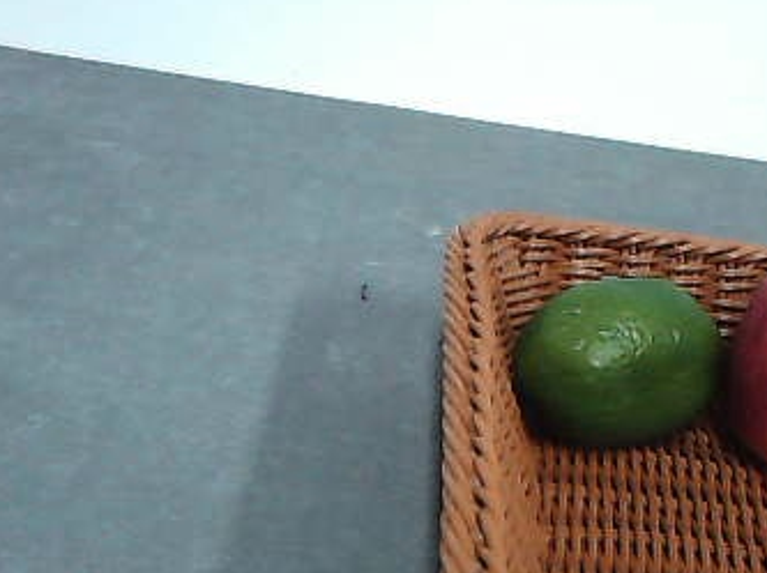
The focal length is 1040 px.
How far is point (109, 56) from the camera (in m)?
0.689
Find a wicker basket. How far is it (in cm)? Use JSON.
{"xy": [565, 530], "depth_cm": 32.7}
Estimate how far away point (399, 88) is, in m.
0.705
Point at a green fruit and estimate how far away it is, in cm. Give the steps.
Pixel: (616, 357)
Edges: (514, 362), (717, 362)
Size in the image = 717 - 514 = 203 px
Physical size ≈ 7.0 cm
Depth = focal length * physical size / size in the image = 1040 * 7.0 / 203 = 35.9 cm
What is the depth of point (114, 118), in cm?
61.2
